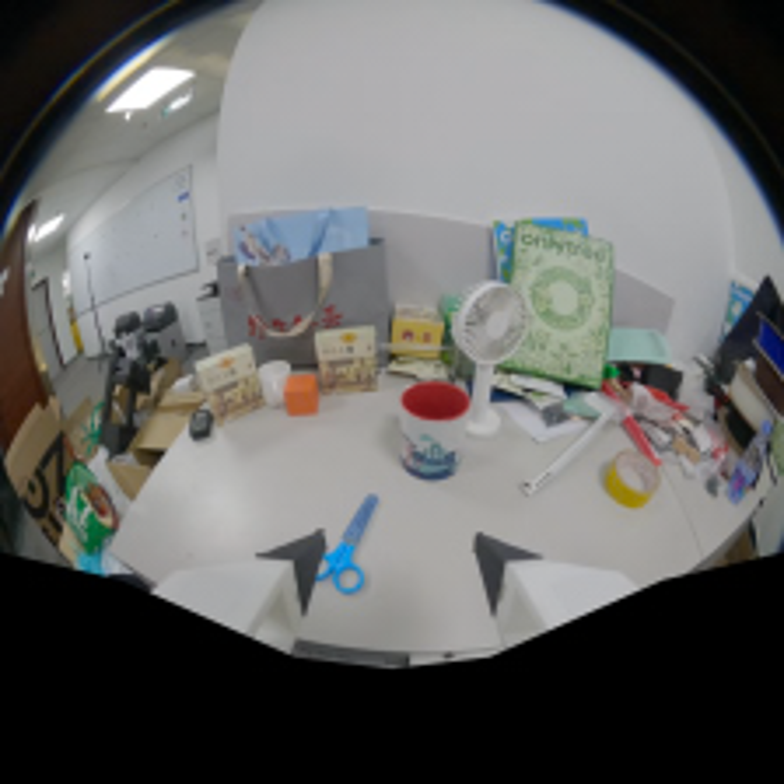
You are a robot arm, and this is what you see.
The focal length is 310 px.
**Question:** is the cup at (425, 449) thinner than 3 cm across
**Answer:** no

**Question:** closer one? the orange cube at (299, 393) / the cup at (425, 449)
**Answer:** cup

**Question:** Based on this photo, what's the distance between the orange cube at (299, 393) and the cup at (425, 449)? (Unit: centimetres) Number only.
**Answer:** 22.8

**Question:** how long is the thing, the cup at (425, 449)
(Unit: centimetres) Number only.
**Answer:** 11.7

